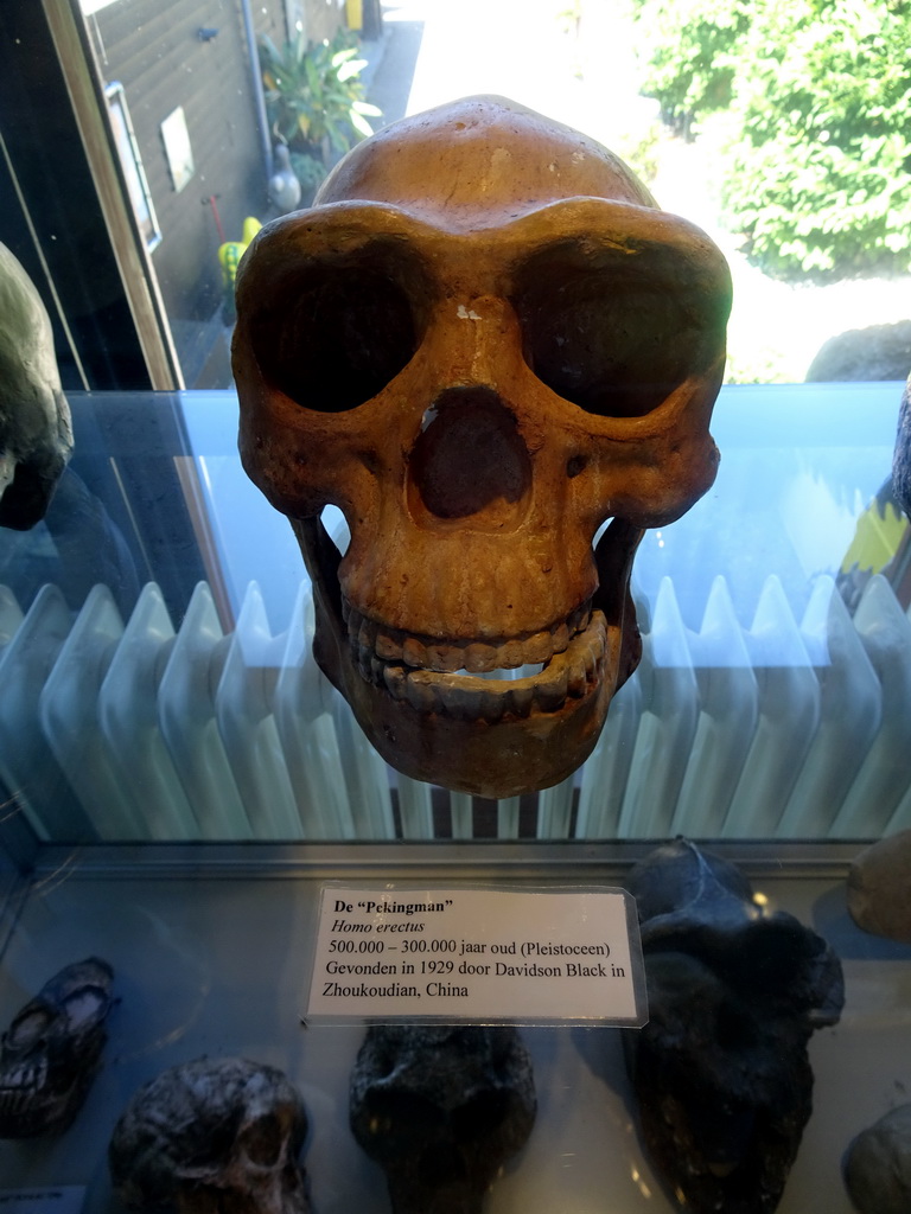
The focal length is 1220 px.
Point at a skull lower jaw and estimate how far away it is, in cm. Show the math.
Location: (477, 707)
Endpoints: (324, 672), (609, 704)
Span in pixels = √((609 − 324)² + (704 − 672)²) = 287 px
Real span ≈ 8.0 cm
Depth = focal length × real span / span in pixels = 1220 × 8.0 / 287 = 34.0 cm
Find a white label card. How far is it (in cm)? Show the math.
Location: (478, 956)
Endpoints: (316, 953), (642, 958)
Span in pixels = √((642 − 316)² + (958 − 953)²) = 326 px
Real span ≈ 10.1 cm
Depth = focal length × real span / span in pixels = 1220 × 10.1 / 326 = 37.8 cm
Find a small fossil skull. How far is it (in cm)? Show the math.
Location: (482, 427)
Endpoints: (476, 792), (482, 97)
Span in pixels = √((482 − 476)² + (792 − 97)²) = 695 px
Real span ≈ 19.4 cm
Depth = focal length × real span / span in pixels = 1220 × 19.4 / 695 = 34.1 cm
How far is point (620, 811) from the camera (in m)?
0.518
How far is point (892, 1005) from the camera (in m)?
0.427
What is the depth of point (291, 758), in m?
0.495
